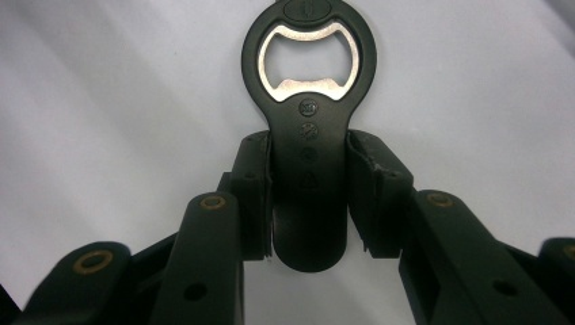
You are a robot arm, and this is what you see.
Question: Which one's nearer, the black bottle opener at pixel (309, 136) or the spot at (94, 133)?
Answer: the black bottle opener at pixel (309, 136)

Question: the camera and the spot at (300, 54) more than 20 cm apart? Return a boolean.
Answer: false

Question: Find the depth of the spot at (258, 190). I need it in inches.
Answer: approx. 2.9 in

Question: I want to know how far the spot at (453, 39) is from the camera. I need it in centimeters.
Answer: approx. 10.2 cm

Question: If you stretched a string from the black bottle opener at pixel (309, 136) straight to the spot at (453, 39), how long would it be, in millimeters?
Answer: approx. 63 mm

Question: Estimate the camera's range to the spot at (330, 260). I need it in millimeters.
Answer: approx. 96 mm

